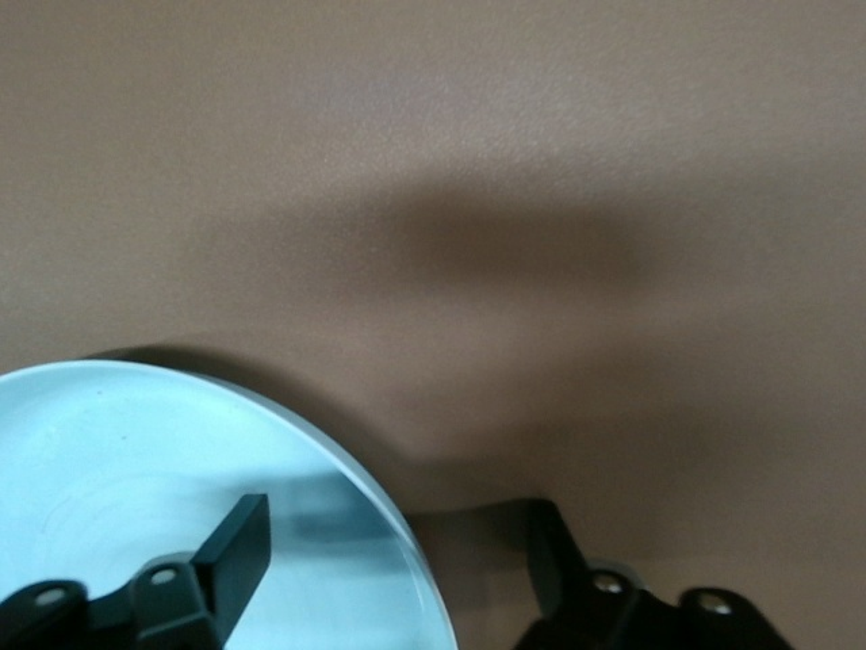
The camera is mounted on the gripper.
I need to move sideways to line up with the plate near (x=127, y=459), and the move is 83 mm to the left.
The depth at the plate is 158 mm.
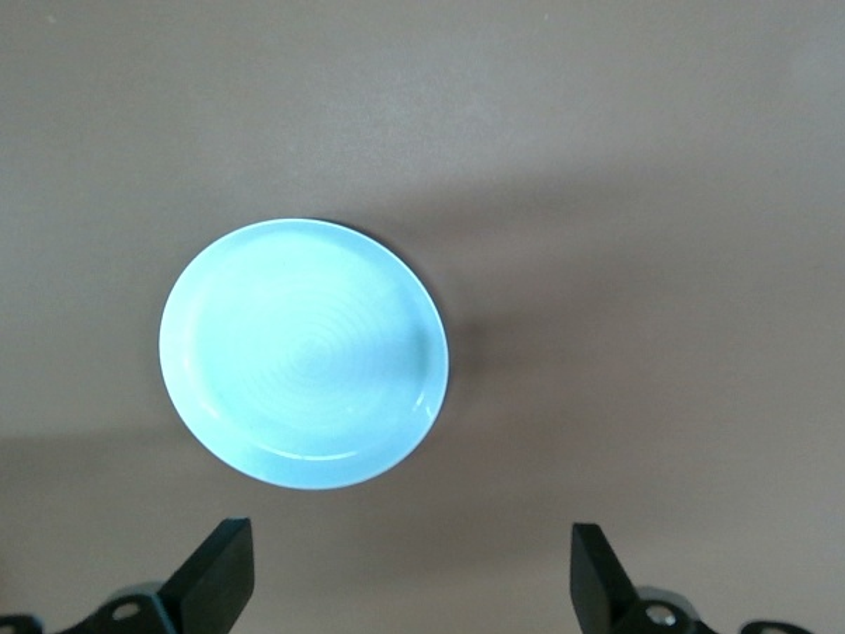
I need to move sideways to line up with the plate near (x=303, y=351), and the move is 87 mm to the left.
The depth at the plate is 366 mm.
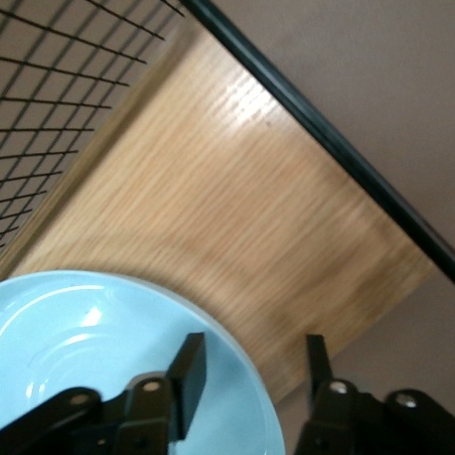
I need to move sideways to line up with the plate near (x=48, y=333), and the move is 104 mm to the left.
The depth at the plate is 186 mm.
